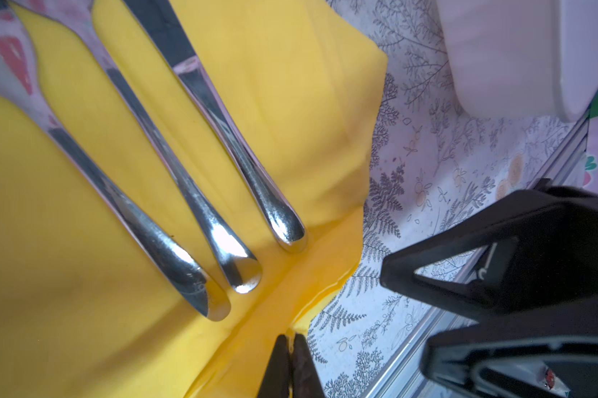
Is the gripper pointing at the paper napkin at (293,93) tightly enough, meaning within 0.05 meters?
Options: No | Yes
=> No
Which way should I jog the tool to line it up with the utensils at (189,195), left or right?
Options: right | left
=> left
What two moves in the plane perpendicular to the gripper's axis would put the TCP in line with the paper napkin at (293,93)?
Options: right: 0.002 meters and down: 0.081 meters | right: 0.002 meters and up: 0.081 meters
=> right: 0.002 meters and up: 0.081 meters
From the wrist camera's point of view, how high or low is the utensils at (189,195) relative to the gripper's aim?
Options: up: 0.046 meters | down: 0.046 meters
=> up: 0.046 meters
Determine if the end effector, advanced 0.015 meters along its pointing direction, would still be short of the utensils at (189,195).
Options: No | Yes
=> Yes
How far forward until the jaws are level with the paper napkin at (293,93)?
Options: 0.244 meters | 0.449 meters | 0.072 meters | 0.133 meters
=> 0.072 meters
